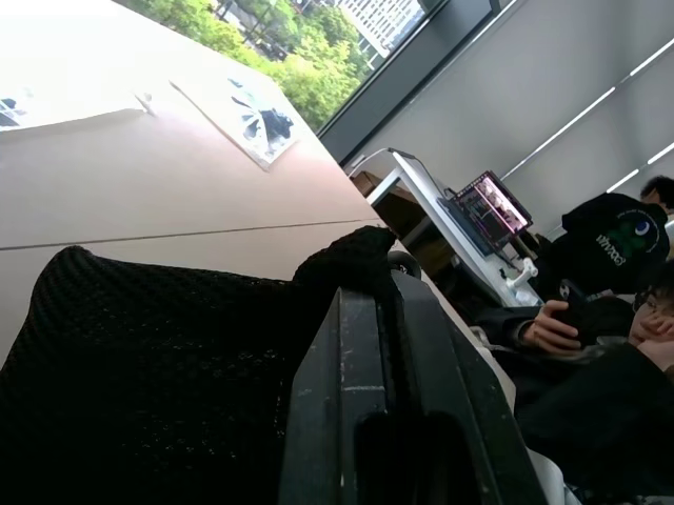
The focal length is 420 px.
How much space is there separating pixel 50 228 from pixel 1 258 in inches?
1.52

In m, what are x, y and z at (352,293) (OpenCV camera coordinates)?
(0.003, 0.008, 0.083)

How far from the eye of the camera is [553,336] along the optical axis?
883mm

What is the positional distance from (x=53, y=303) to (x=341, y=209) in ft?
1.834

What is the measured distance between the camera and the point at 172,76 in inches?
20.31

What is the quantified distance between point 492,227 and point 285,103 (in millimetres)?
962

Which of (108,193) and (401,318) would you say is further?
(108,193)

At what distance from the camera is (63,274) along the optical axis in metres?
0.120

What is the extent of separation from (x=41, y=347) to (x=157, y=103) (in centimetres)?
40.0

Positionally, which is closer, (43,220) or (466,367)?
(466,367)

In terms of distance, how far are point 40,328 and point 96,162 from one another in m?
0.250

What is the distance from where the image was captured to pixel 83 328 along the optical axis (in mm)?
112

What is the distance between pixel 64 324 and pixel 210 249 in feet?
0.826

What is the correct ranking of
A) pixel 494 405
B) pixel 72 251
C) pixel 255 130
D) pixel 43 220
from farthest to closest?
pixel 255 130 > pixel 43 220 > pixel 72 251 > pixel 494 405

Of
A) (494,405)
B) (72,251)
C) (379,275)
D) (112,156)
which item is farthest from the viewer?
(112,156)

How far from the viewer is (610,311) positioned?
3.116 ft

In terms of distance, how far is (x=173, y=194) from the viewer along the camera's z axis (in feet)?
1.215

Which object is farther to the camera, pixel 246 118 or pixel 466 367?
pixel 246 118

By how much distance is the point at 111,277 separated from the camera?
0.114 meters

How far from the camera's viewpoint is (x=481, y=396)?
6.3cm

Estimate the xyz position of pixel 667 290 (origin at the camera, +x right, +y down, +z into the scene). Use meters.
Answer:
(0.673, 0.075, 0.834)

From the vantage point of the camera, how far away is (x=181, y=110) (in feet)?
1.579

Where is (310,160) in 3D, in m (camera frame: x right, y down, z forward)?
(-0.044, -0.156, 0.693)
